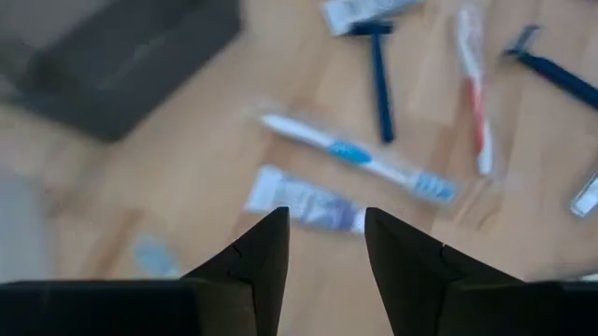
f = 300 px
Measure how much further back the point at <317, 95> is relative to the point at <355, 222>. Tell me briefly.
That's about 3.9 centimetres.
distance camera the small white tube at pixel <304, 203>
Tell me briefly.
It's roughly 22.9 centimetres from the lens.
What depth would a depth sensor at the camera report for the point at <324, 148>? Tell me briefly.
Roughly 24.2 centimetres.
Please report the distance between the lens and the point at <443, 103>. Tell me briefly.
25.9 centimetres.
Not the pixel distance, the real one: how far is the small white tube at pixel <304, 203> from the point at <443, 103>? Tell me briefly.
About 14.9 centimetres apart.
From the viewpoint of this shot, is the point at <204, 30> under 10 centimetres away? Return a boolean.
false
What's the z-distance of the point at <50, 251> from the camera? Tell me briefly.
Depth: 22.2 centimetres.
